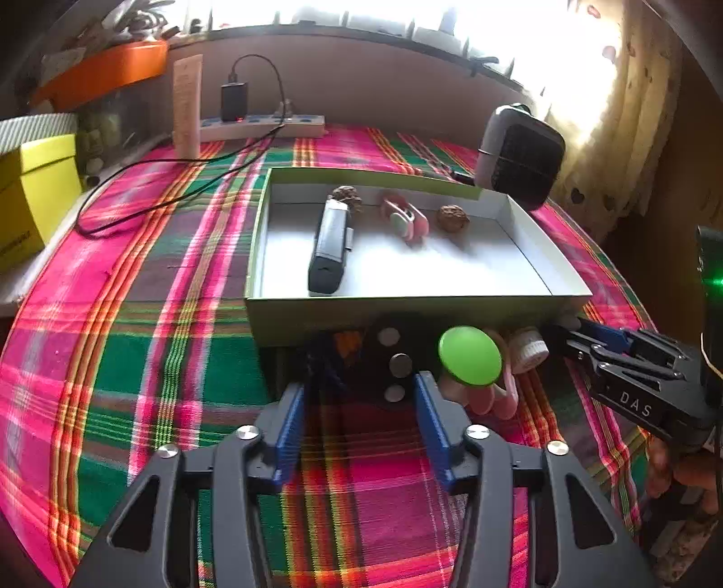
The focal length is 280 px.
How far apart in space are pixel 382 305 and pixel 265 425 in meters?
0.071

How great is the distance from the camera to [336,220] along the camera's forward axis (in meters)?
0.169

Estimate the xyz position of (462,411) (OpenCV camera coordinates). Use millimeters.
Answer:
(35, 36, 87)

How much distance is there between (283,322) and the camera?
0.121m

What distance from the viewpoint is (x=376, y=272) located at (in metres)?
0.183

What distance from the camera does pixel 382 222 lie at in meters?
0.223

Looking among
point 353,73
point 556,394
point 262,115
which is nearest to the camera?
point 556,394

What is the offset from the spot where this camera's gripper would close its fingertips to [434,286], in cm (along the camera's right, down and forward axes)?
(4.9, -4.9, 5.4)

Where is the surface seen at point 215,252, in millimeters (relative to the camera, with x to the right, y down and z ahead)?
(-102, -39, 173)

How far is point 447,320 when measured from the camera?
14.3 centimetres

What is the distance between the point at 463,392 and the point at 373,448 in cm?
5.0

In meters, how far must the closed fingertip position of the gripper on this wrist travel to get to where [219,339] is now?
0.077

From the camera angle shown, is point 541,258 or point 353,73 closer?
point 541,258

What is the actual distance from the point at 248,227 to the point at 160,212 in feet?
0.329

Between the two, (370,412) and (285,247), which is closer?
(370,412)

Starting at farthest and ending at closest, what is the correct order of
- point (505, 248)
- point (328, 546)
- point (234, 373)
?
1. point (505, 248)
2. point (234, 373)
3. point (328, 546)

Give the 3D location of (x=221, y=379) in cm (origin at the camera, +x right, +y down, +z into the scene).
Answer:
(-6.8, 3.5, 11.9)

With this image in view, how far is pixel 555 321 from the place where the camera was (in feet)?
0.566

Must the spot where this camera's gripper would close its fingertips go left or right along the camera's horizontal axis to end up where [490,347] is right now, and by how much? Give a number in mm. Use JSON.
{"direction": "right", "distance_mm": 62}

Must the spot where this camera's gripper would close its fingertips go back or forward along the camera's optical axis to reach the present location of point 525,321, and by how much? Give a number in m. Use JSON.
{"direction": "forward", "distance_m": 0.033}

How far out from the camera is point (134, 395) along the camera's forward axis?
10.1 cm

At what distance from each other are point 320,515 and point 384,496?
0.092ft

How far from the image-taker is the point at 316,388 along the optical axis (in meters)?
0.127

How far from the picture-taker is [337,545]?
0.081m

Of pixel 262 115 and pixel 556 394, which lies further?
pixel 262 115

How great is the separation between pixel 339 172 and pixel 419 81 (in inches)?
18.04

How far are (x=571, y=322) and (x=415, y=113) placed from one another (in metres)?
0.547
